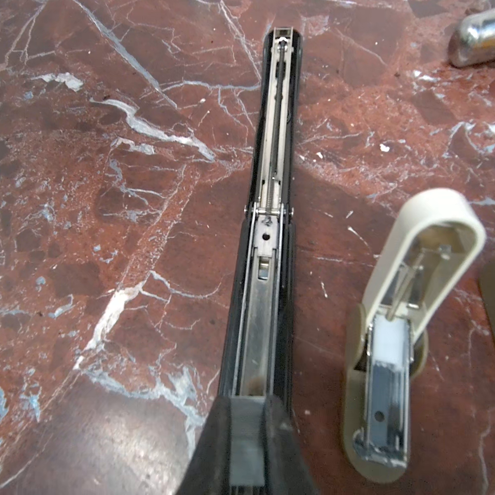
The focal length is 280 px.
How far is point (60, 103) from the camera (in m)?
0.235
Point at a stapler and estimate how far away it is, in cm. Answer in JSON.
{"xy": [436, 238], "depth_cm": 9.2}
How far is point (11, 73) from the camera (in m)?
0.258
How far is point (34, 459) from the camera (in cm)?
13.6
